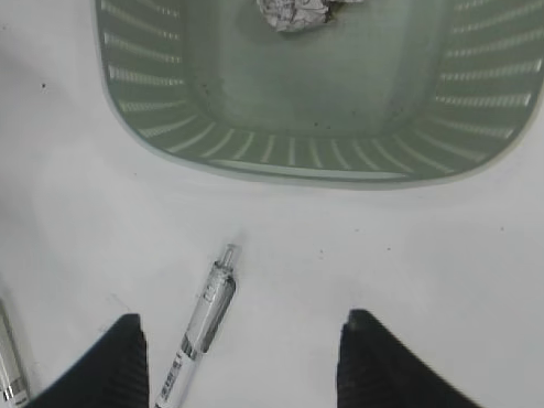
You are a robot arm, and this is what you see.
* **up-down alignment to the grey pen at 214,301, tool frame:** down by 8 centimeters
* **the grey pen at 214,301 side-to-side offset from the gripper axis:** left by 1 centimeter
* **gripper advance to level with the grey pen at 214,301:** 14 centimeters
